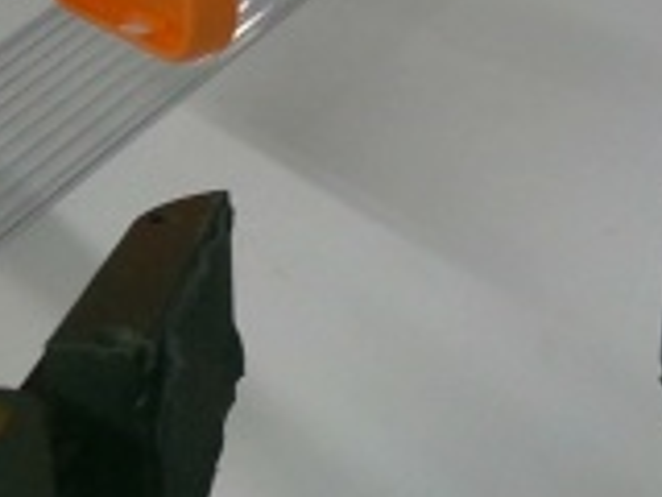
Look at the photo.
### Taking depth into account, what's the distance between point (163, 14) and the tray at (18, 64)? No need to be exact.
distance from point (163, 14) to the tray at (18, 64) is roughly 18 centimetres

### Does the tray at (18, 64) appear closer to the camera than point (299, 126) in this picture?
No

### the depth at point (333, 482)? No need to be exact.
The z-distance from the camera to point (333, 482) is 22 centimetres.

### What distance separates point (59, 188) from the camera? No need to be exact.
Point (59, 188) is at a depth of 30 centimetres.

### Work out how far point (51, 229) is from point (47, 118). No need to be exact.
The real-world distance between point (51, 229) and point (47, 118) is approximately 5 centimetres.

